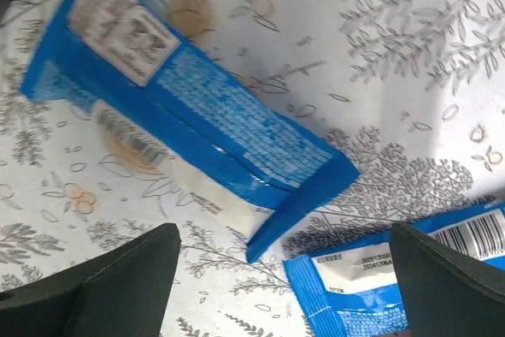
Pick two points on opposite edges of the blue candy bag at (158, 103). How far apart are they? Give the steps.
Actual span ≈ 12.1 cm
Endpoints: (52, 18), (301, 218)
Apparent span = sqrt((301 - 52)^2 + (218 - 18)^2) = 319 px
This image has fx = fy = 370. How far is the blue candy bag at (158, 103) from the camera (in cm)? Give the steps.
Distance = focal length * actual span / apparent span = 370 * 12.1 / 319 = 14.0 cm
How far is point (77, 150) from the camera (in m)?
0.172
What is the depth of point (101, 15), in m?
0.124
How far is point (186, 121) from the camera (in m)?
0.137
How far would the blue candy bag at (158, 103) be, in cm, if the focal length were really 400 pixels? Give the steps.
Distance = focal length * actual span / apparent span = 400 * 12.1 / 319 = 15.2 cm
